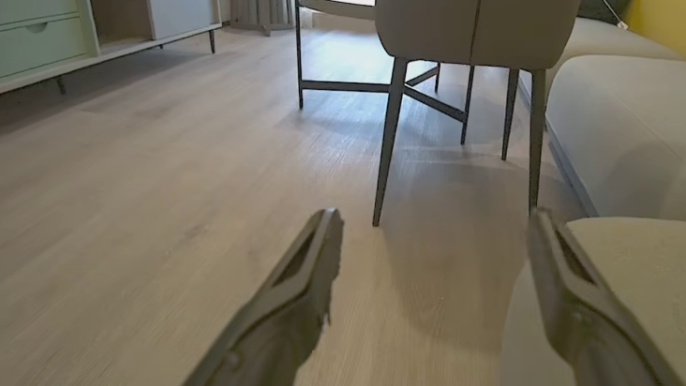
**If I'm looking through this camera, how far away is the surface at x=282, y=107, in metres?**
Approx. 1.9 meters

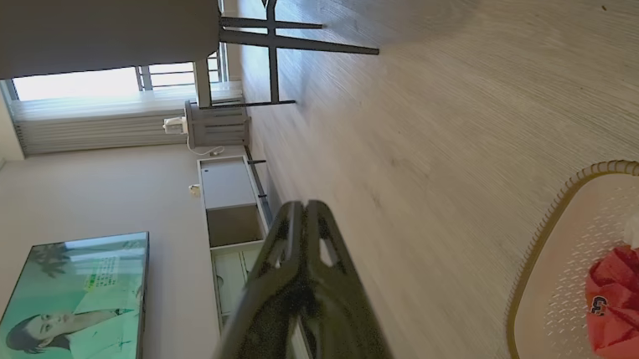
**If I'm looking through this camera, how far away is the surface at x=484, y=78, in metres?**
Approx. 0.7 meters

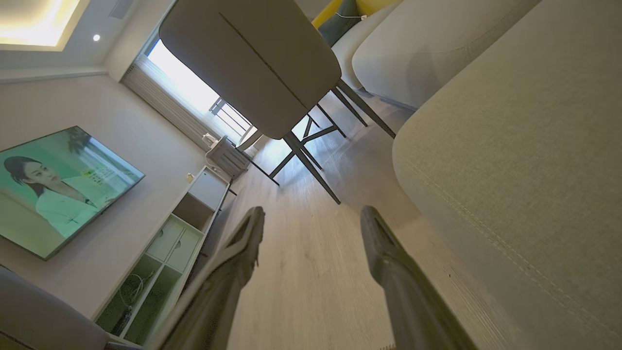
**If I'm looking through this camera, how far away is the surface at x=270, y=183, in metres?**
Approx. 2.2 meters

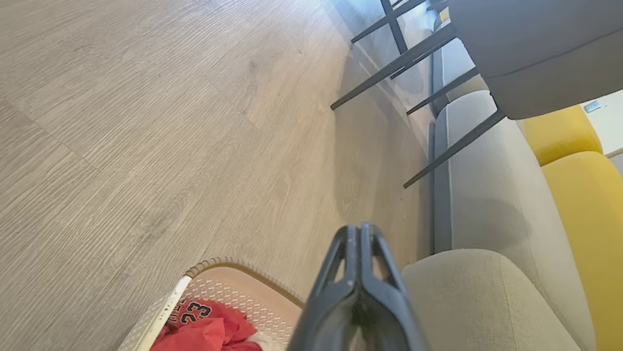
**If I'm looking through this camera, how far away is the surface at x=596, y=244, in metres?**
Approx. 1.4 meters

